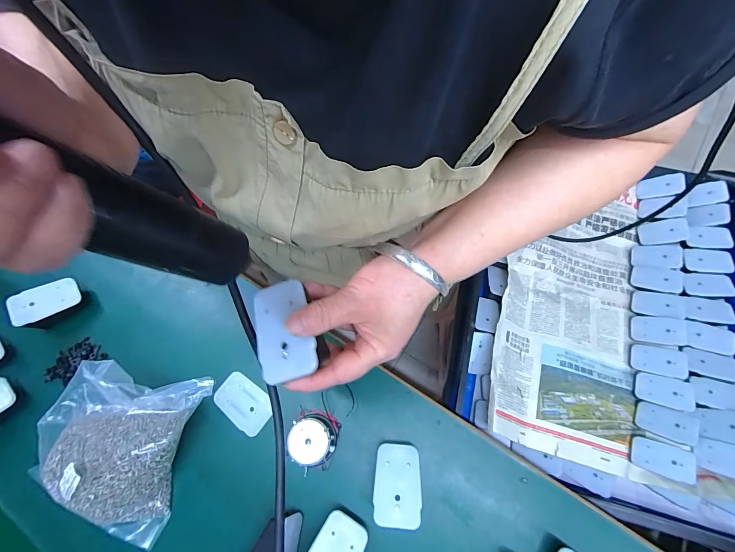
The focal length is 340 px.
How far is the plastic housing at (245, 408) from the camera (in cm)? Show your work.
Edges: (221, 385), (266, 423)
Real size ≈ 7.0 cm
Size in pixels = √((266 - 221)² + (423 - 385)²) = 59 px
Depth = focal length · real size / size in pixels = 340 · 7.0 / 59 = 40.3 cm
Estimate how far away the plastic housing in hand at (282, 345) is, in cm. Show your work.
Edges: (272, 285), (295, 379)
Real size ≈ 7.0 cm
Size in pixels = √((295 - 272)² + (379 - 285)²) = 97 px
Depth = focal length · real size / size in pixels = 340 · 7.0 / 97 = 24.5 cm
